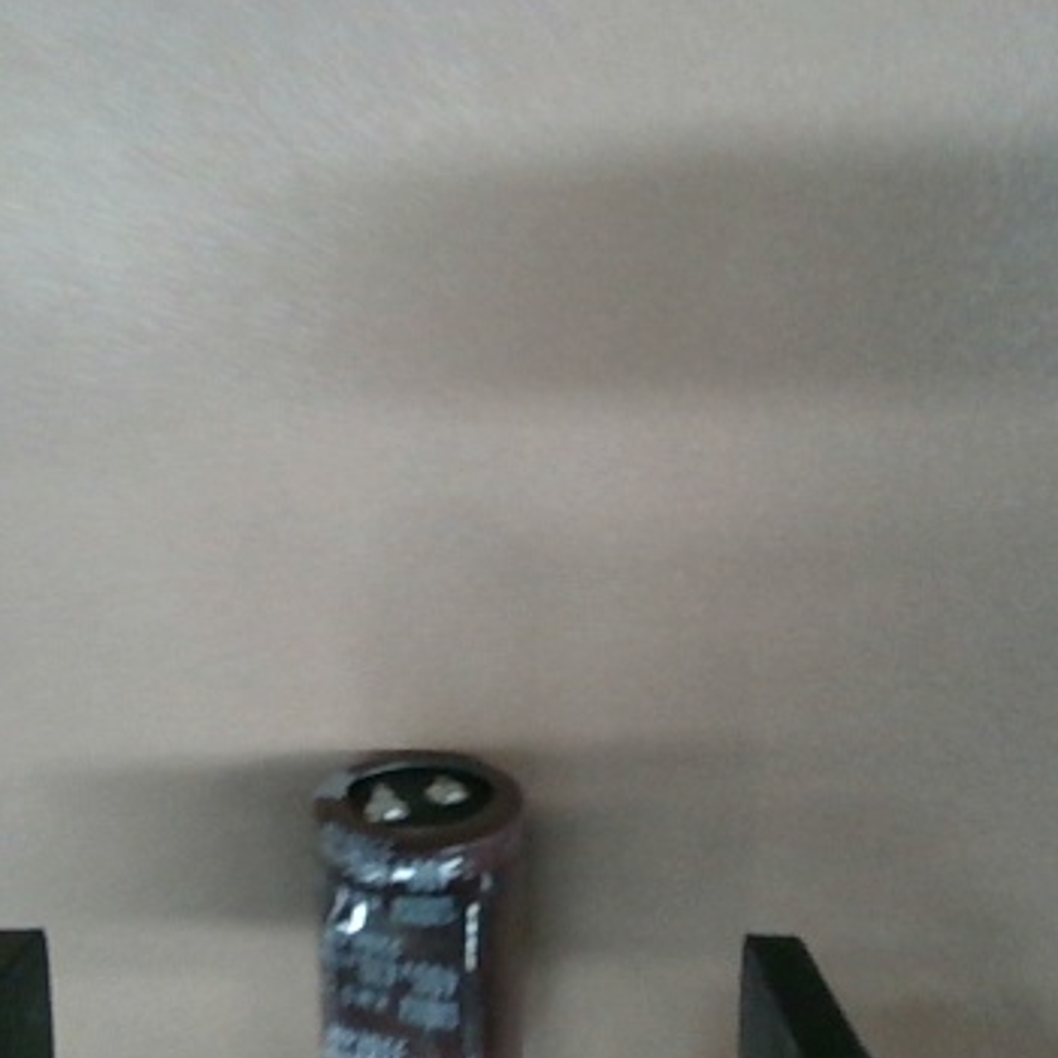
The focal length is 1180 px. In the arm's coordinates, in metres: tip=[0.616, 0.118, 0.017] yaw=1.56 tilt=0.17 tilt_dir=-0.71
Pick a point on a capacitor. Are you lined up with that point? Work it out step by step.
Capacitor: at (412, 977)
Spot straight below the gripper: (395, 1000)
Error right in the image ≈ 0.004 m
Error up in the image ≈ 0.007 m
Image right, in the arm's axes = (cos(yaw), sin(yaw)) = (cos(1.56), sin(1.56)) = (0.011, 1.000)
Image up, in the arm's axes = (-sin(yaw), cos(yaw)) = (-1.000, 0.011)
Move = error right × image right + error up × image up = 0.004 × (0.011, 1.000) + 0.007 × (-1.000, 0.011) = (-0.007, 0.004) m
New position = tip + move = (0.616, 0.118) + (-0.007, 0.004) = (0.609, 0.122) m
Length of the move = √((-0.007)² + 0.004²) = 0.008 m
Lined up (within 0.02 m)? 0.008 < 0.02, so yes
